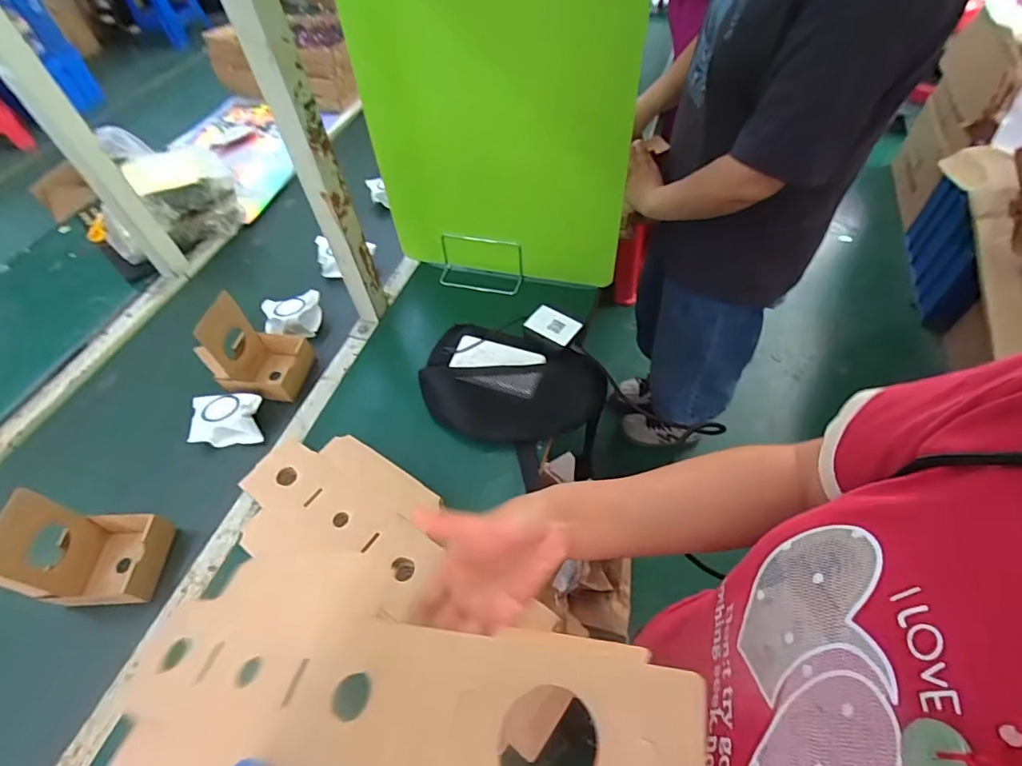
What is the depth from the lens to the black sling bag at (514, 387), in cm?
75.9
